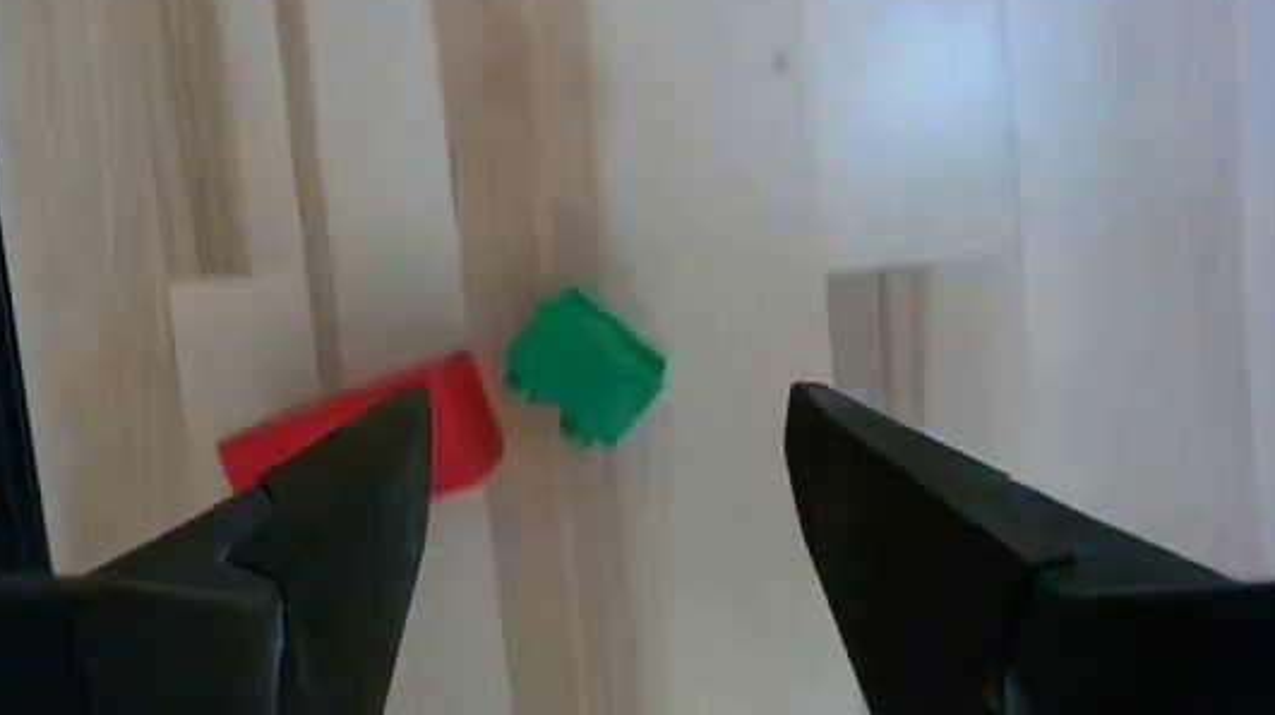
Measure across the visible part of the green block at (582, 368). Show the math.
Physical span ~ 3.1 cm
Endpoints: (529, 323), (639, 416)
Span in the image = sqrt((639 - 529)**2 + (416 - 323)**2) = 144 px
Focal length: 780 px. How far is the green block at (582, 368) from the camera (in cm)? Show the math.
Distance = focal length * physical span / span in the image = 780 * 3.1 / 144 = 16.8 cm
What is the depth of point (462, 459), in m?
0.182
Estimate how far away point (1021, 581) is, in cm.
6.1
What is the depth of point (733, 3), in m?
0.186
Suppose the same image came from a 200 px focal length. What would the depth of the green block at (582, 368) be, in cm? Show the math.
Distance = focal length * physical span / span in the image = 200 * 3.1 / 144 = 4.3 cm
